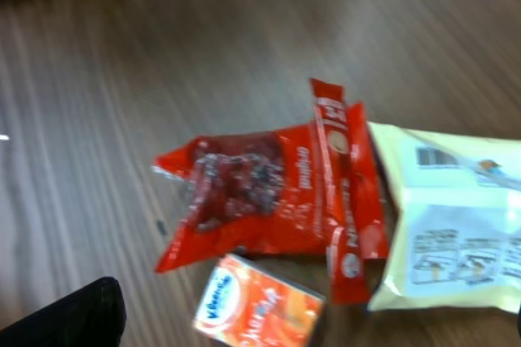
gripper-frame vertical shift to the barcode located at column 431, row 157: down by 4.7 cm
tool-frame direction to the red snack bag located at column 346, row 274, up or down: down
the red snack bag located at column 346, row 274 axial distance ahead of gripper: 12.8 cm
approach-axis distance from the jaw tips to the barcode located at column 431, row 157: 17.3 cm
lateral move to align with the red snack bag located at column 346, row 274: right by 1.5 cm
